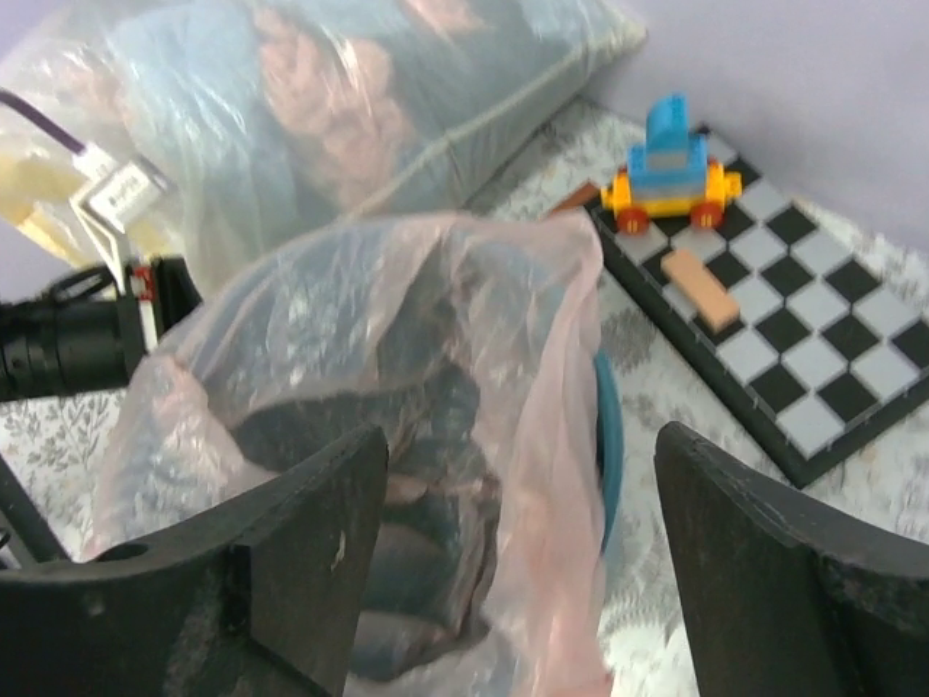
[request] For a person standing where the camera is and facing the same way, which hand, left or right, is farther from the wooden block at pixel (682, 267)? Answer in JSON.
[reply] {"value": "left"}
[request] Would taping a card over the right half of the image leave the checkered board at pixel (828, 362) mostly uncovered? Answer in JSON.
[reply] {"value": "no"}
